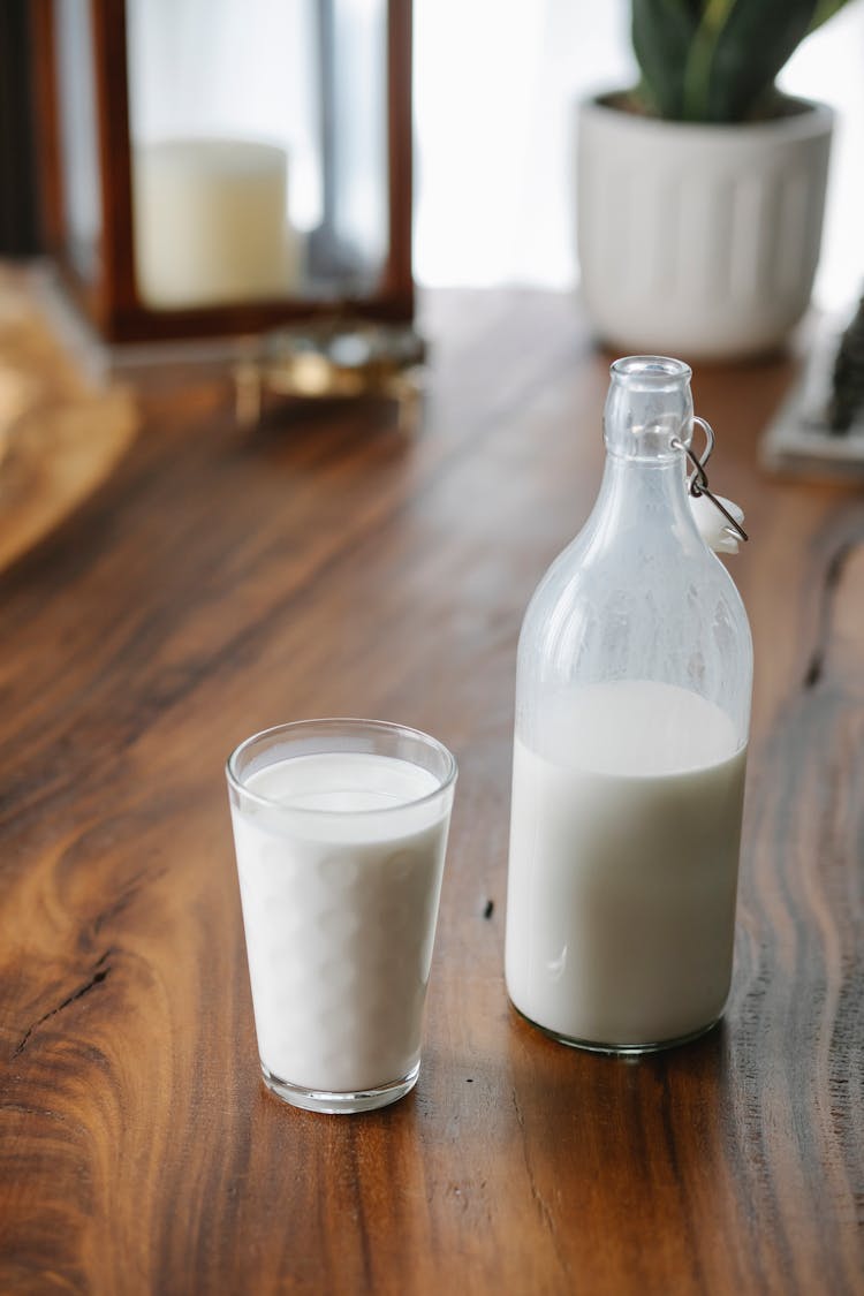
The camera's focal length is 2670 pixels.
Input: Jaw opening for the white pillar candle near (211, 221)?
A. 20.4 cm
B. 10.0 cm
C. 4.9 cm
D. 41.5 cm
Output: B.
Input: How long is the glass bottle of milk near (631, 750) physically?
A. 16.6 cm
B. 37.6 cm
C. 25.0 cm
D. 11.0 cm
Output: C.
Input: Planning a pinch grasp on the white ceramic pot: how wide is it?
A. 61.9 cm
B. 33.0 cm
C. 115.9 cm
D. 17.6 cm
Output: D.
